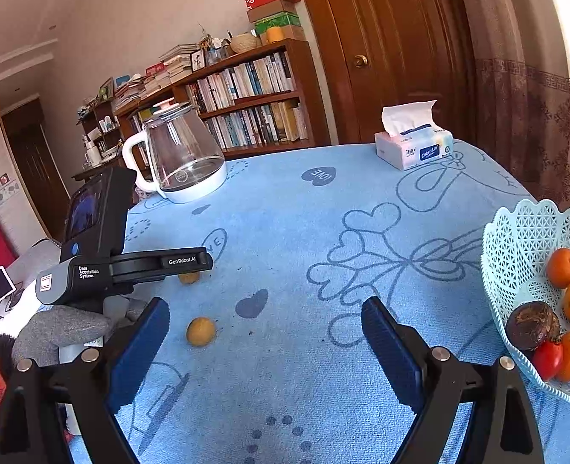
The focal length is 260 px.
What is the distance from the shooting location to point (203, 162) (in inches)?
19.06

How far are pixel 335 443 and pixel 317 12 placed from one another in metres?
1.534

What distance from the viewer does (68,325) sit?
0.412 ft

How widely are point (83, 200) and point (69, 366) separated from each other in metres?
0.184

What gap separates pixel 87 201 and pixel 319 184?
1.111 ft

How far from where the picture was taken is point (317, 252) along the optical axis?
11.48 inches

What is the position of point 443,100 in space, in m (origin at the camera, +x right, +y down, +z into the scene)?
(0.796, -0.638, 1.005)

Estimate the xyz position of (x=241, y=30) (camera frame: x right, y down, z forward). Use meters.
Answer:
(-0.221, -1.140, 1.156)

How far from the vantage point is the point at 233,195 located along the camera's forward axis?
0.461 metres

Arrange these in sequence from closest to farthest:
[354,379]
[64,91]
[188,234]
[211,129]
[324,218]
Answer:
[354,379], [324,218], [188,234], [211,129], [64,91]

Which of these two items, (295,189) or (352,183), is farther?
(295,189)

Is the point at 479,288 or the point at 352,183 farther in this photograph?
the point at 352,183

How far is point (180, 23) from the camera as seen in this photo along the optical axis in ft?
4.047

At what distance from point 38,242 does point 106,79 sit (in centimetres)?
172.9

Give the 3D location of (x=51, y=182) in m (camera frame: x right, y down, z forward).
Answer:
(-3.987, -0.850, 3.118)

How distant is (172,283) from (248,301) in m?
0.112

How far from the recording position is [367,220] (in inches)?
12.43

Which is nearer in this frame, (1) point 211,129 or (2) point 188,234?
(2) point 188,234

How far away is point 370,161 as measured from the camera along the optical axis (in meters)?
0.456

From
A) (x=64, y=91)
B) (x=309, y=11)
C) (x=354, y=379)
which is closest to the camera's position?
(x=354, y=379)

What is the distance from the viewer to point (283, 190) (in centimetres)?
43.4

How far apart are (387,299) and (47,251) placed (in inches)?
90.34

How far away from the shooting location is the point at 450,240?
25.0 centimetres
